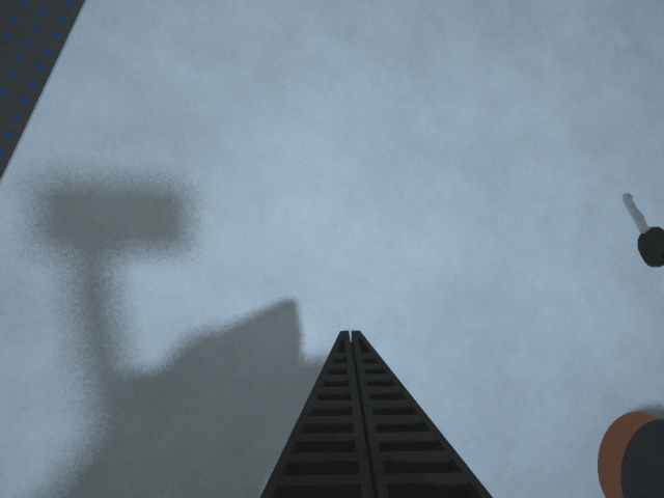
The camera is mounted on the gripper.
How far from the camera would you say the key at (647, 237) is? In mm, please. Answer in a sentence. In camera coordinates, the key at (647, 237) has a depth of 267 mm.
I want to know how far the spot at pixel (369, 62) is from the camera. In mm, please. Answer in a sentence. The spot at pixel (369, 62) is at a depth of 227 mm.
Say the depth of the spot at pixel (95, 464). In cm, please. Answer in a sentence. The spot at pixel (95, 464) has a depth from the camera of 17.2 cm.
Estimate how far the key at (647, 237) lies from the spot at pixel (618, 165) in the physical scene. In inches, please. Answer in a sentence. The actual distance between the spot at pixel (618, 165) and the key at (647, 237) is close to 2.1 in.
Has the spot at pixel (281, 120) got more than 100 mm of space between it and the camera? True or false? true
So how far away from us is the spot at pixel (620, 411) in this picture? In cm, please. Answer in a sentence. From the lens, the spot at pixel (620, 411) is about 25.0 cm away.
